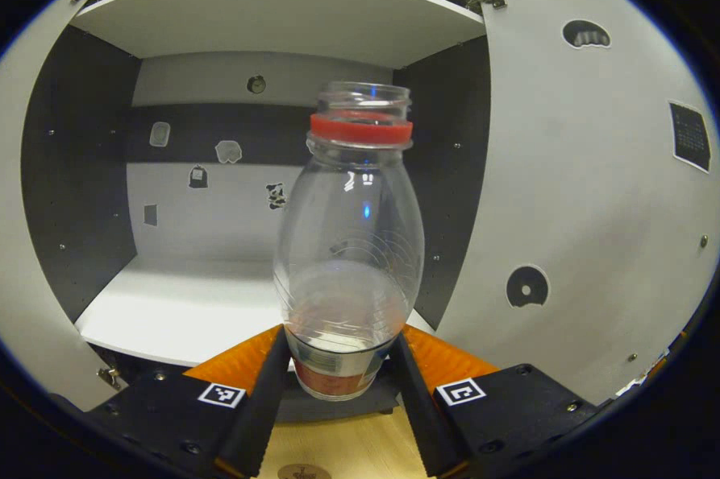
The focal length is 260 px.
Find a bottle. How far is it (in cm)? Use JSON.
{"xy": [350, 245], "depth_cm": 7.5}
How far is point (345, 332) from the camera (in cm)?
8.4
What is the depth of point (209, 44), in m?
0.310
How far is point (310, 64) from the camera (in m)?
0.398
